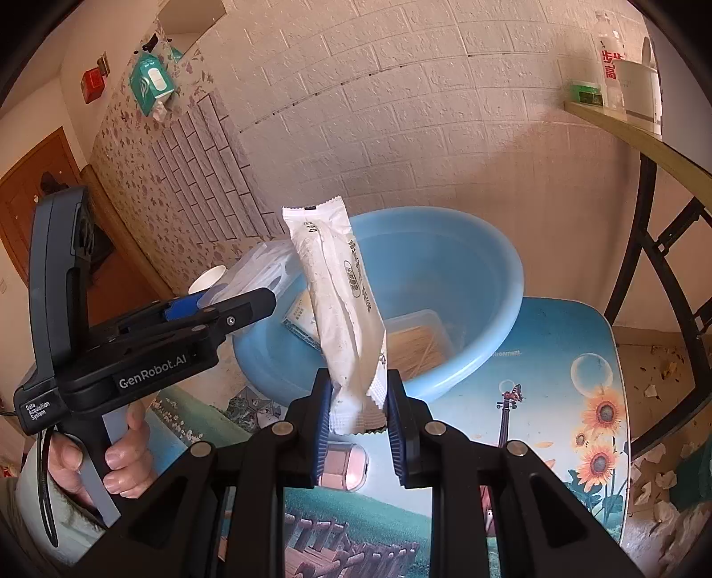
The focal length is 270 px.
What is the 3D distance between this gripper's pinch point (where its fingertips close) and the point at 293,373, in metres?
0.121

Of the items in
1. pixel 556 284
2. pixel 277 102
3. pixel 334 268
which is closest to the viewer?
pixel 334 268

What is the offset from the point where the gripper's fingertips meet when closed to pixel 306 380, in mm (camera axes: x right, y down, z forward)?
(-46, 30, 104)

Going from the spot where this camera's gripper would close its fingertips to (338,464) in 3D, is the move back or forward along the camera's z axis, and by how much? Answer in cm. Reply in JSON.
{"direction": "forward", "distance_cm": 5.0}

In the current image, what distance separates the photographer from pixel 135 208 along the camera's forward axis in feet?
4.179

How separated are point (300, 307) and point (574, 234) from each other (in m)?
0.677

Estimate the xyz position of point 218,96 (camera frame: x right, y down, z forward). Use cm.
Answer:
(-43.9, -66.3, 58.9)

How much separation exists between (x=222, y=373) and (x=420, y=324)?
10.90 inches

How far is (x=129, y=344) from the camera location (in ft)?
0.308

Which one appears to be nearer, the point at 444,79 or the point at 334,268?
the point at 334,268

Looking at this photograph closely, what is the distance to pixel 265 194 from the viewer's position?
2.759 feet

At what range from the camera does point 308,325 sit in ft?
0.917

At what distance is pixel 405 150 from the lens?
57.3 cm

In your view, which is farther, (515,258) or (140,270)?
(140,270)

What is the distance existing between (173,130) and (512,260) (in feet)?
3.988

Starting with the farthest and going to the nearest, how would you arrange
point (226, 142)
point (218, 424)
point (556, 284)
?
point (226, 142), point (556, 284), point (218, 424)

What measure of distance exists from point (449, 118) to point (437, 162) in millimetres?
116

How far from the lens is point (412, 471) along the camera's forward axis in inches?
2.48

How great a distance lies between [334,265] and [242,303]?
0.059m

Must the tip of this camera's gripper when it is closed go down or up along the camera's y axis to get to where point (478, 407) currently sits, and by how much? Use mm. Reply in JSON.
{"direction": "down", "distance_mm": 51}

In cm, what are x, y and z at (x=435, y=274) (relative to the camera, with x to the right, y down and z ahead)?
(9.1, -3.6, 30.6)

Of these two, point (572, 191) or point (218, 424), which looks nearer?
point (218, 424)

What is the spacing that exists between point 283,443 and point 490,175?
2.168ft

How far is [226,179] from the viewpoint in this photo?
852 mm

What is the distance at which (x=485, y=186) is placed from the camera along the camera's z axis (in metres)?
0.552

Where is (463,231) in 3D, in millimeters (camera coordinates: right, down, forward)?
(110, -76, 258)

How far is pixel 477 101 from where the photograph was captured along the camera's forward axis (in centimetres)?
41.2
